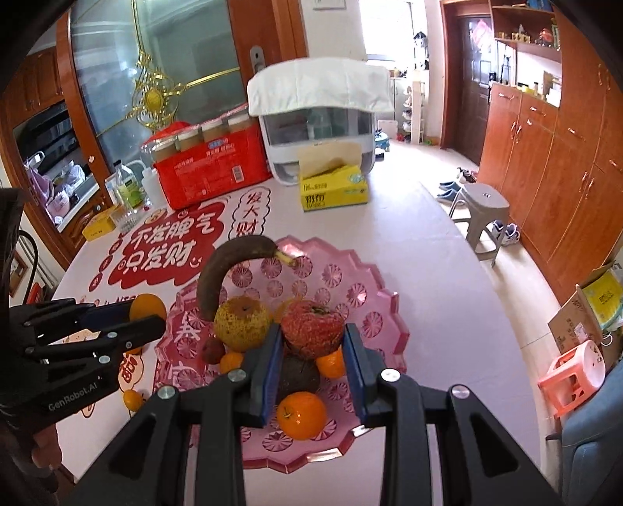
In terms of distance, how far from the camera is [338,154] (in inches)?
17.14

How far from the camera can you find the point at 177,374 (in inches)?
8.52

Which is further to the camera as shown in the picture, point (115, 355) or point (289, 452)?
point (289, 452)

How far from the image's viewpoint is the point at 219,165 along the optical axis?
0.523 meters

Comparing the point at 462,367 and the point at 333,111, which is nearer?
the point at 462,367

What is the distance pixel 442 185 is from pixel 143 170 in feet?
6.929

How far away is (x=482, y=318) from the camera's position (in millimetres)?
270

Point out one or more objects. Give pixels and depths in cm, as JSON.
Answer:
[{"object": "red rough-skinned fruit", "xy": [312, 328], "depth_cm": 10.8}, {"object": "grey stool", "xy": [482, 206], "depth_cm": 94.9}]

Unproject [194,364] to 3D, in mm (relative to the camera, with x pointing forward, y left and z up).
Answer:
(241, 140, -115)

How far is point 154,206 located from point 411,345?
784mm

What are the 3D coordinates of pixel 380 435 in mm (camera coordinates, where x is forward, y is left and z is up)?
(202, -73, -180)

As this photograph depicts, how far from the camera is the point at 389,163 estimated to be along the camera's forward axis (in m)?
0.596

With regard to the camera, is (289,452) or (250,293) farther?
(250,293)

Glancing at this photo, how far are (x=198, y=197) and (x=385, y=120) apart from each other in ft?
9.560

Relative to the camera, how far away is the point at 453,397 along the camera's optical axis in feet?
0.200

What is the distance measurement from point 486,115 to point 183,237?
2.908 metres

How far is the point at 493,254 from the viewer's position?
1.178 metres

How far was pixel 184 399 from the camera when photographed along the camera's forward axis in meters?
0.066
